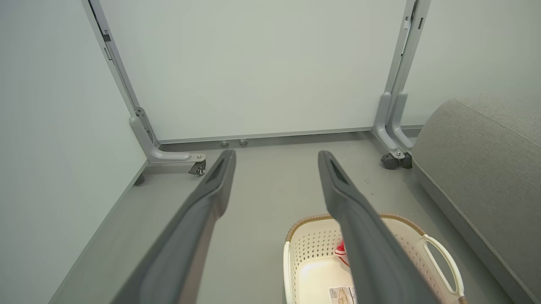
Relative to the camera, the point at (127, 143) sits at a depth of 66cm.
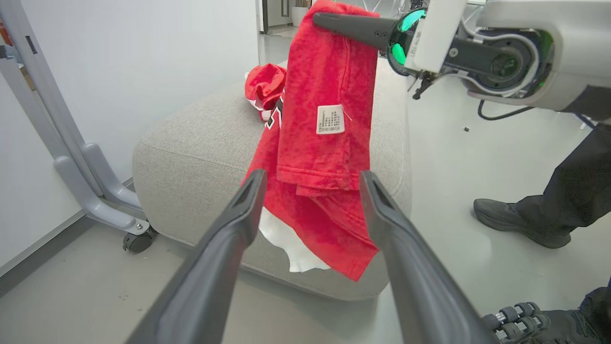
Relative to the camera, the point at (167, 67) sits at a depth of 78cm.
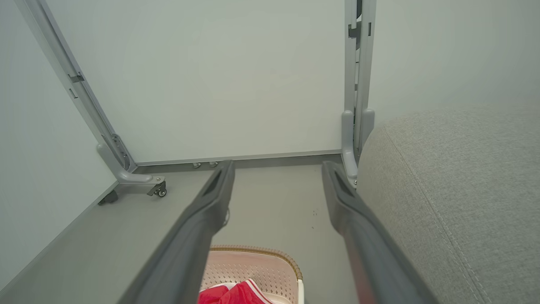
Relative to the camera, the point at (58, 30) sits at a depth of 72cm.
